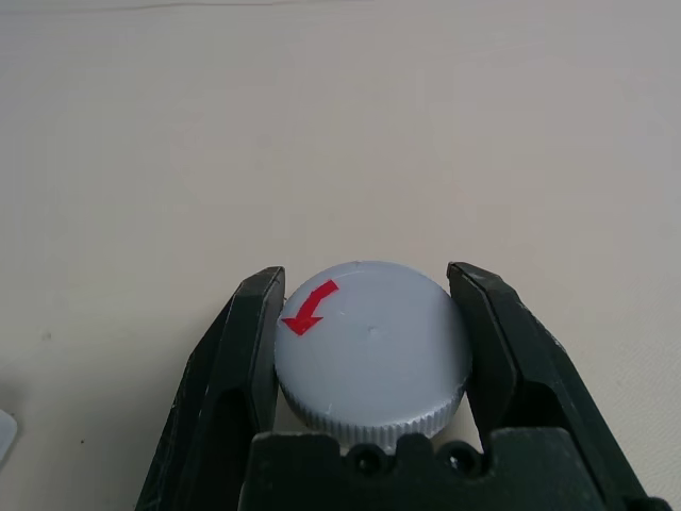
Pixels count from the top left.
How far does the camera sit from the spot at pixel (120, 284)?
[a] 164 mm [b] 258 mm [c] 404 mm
[a] 164 mm
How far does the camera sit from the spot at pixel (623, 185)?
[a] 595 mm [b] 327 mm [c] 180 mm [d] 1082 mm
[c] 180 mm
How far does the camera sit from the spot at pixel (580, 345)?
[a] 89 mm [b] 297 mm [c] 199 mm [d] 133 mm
[d] 133 mm
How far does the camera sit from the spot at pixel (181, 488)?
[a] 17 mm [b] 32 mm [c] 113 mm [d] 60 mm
[d] 60 mm
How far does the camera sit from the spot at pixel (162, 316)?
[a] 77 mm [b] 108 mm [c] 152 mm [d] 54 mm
[c] 152 mm
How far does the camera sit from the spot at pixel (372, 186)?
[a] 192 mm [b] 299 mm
[a] 192 mm
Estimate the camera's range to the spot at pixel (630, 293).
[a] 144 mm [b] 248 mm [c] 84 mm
[a] 144 mm
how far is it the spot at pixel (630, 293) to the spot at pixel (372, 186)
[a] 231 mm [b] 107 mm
[b] 107 mm
